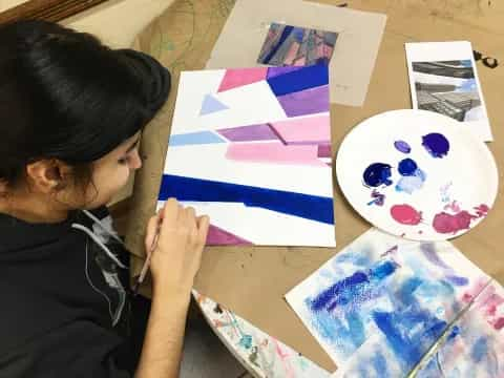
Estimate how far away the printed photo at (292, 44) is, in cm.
97.7
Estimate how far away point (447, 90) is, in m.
0.877
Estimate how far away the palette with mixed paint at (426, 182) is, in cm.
78.6
